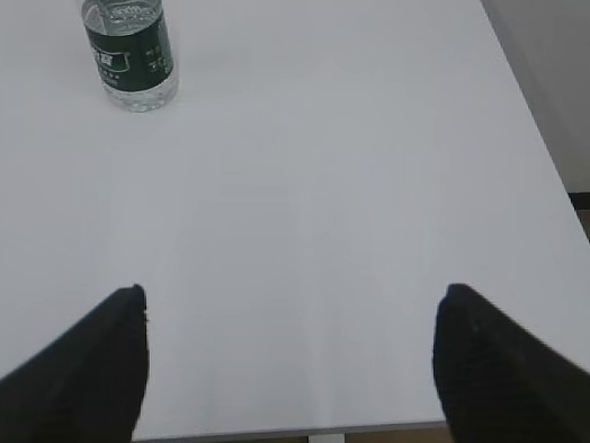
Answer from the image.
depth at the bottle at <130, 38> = 35.5 cm
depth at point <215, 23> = 47.4 cm
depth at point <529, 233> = 38.0 cm
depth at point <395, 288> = 35.2 cm
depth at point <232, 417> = 30.5 cm
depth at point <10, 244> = 35.0 cm
